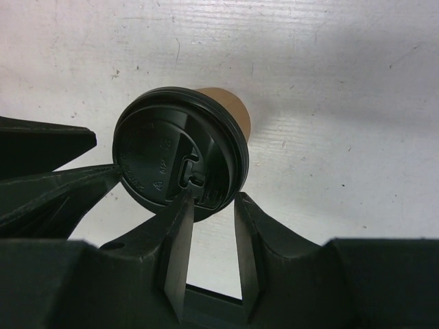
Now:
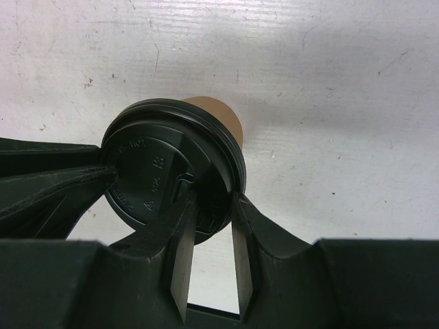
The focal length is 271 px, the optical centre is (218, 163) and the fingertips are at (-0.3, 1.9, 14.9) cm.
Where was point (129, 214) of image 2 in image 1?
[141, 195]
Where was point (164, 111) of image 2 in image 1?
[173, 97]
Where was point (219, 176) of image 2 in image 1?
[224, 156]
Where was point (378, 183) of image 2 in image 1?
[388, 176]
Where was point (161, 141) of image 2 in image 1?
[169, 124]
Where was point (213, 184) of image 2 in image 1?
[217, 163]
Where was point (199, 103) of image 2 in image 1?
[208, 92]
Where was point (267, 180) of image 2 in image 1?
[278, 170]
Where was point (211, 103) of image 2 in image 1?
[221, 92]
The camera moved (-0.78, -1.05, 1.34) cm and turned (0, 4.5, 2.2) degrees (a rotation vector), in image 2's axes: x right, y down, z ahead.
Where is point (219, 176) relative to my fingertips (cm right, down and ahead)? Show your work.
Match in image 1: (224, 156)
Lens distortion: small
Corrected for the turn = (224, 156) rotated by (0, -4.5, -2.2) degrees = (202, 156)
Shift in y = 156 − 176 = -20 px
Pixels from centre = 156 − 163 = -7 px
Depth = (focal length × move down − pixels from centre × move ahead) ÷ shift = (271 × (-1.05) − (-7) × 1.34) ÷ (-20) = (-284.55 − (-9.38)) ÷ (-20) = -275.17 ÷ (-20) = 13.8 cm
Right of the camera = (x − centre x) × depth ÷ focal length = (219 − 218) × 13.8 ÷ 271 = 0.1 cm
Down from the camera = (y − centre y) × depth ÷ focal length = (176 − 163) × 13.8 ÷ 271 = 0.7 cm
From the fingertips = (right, down, depth) − fingertips = (0.1, 0.7, 13.8) − (-0.3, 1.9, 14.9) = (0.4, -1.2, -1.1) cm
If I closed now, would that point be between the fingertips? maybe
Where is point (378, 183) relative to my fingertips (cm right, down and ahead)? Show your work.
Match in image 1: (388, 176)
Lens distortion: small
Corrected for the turn = (388, 176) rotated by (0, -4.5, -2.2) degrees = (360, 170)
Shift in x = 360 − 378 = -18 px
Pixels from centre = 360 − 218 = 142 px
Depth = (focal length × move right − pixels from centre × move ahead) ÷ shift = (271 × (-0.78) − 142 × 1.34) ÷ (-18) = (-211.38 − 190.28) ÷ (-18) = -401.66 ÷ (-18) = 22.3 cm
Right of the camera = (x − centre x) × depth ÷ focal length = (378 − 218) × 22.3 ÷ 271 = 13.2 cm
Down from the camera = (y − centre y) × depth ÷ focal length = (183 − 163) × 22.3 ÷ 271 = 1.6 cm
From the fingertips = (right, down, depth) − fingertips = (13.2, 1.6, 22.3) − (-0.3, 1.9, 14.9) = (13.5, -0.3, 7.4) cm
If I closed now, would that point be between the fingertips? no
